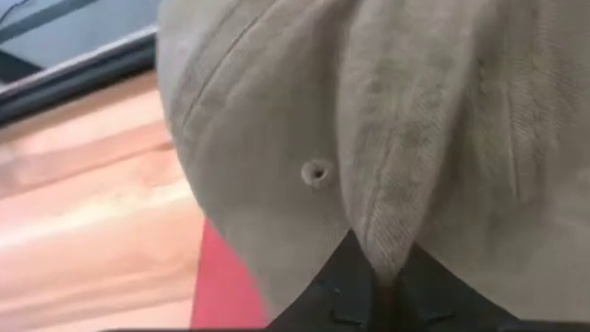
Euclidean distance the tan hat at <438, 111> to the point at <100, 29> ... 1.888 m
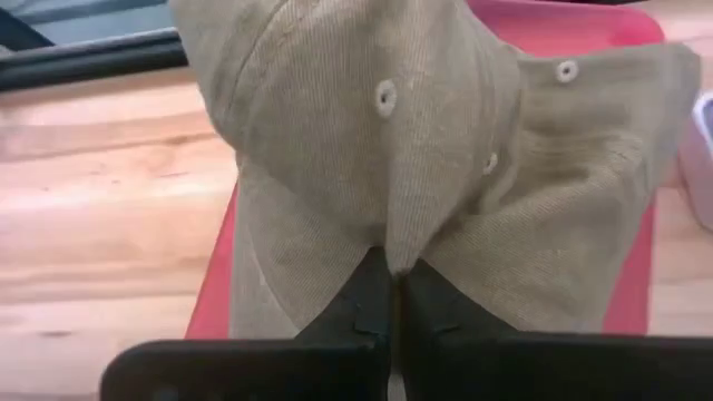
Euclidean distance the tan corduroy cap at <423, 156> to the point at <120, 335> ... 0.248 m
